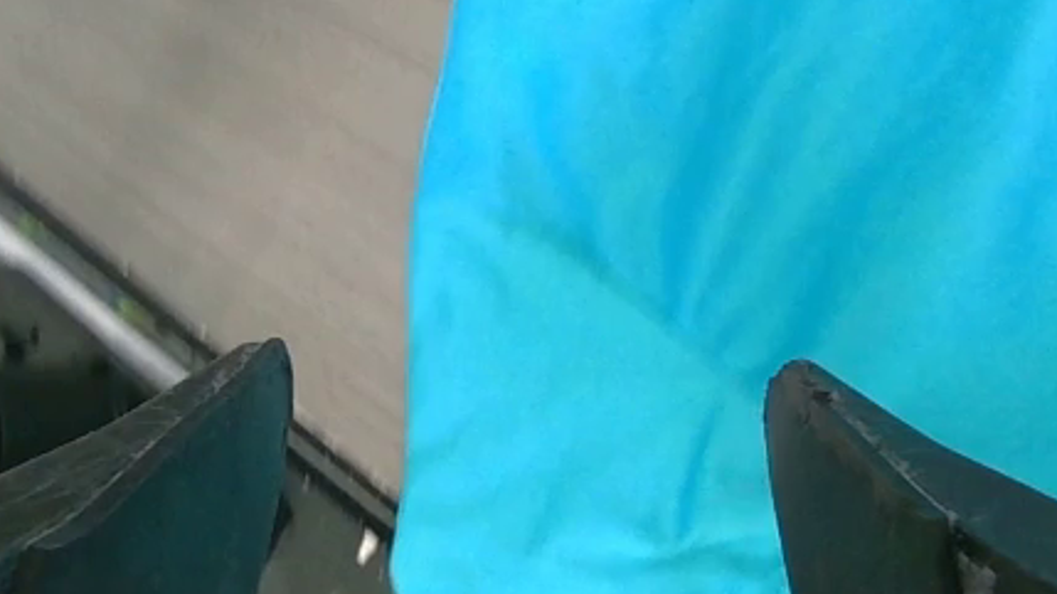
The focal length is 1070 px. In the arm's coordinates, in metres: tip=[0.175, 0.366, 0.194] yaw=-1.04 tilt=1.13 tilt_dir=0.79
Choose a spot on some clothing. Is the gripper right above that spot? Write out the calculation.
Clothing: pixel (1011, 70)
Where the gripper would land: (833, 423)
Gap right in the image ≈ 0.054 m
Gap up in the image ≈ 0.094 m
Image right, in the arm's axes = (cos(yaw), sin(yaw)) = (cos(-1.04), sin(-1.04)) = (0.506, -0.862)
Image up, in the arm's axes = (-sin(yaw), cos(yaw)) = (0.862, 0.506)
Move = gap right · image right + gap up · image up = 0.054 · (0.506, -0.862) + 0.094 · (0.862, 0.506) = (0.108, 0.001) m
New position = tip + move = (0.175, 0.366) + (0.108, 0.001) = (0.283, 0.367) m
Length of the move = √(0.108² + 0.001²) = 0.108 m
Lined up (within 0.02 m)? 0.108 ≥ 0.02, so no
